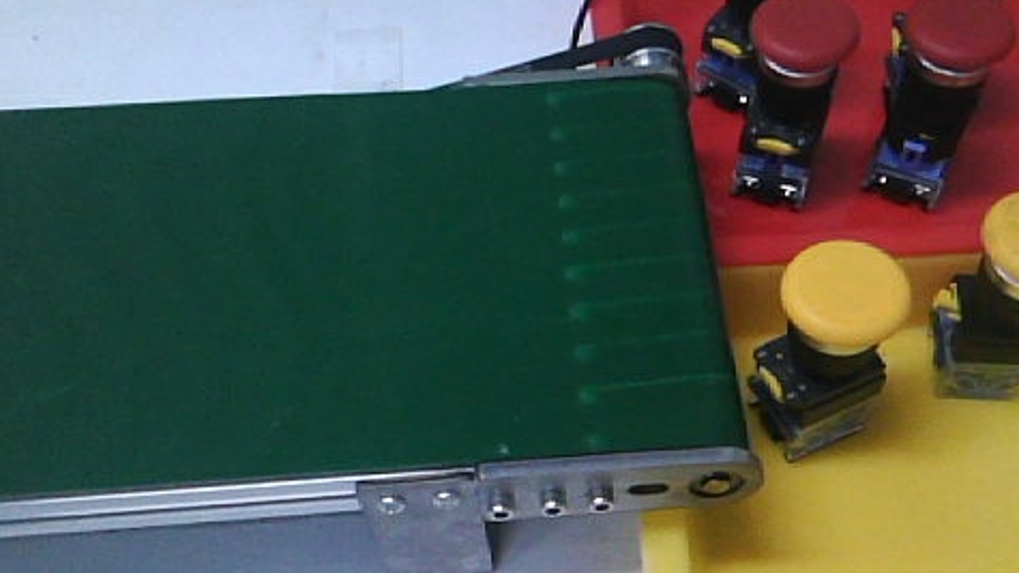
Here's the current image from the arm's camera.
(1) How broad is the yellow cap located at (x=844, y=288)?
Solution: Just about 1.4 inches.
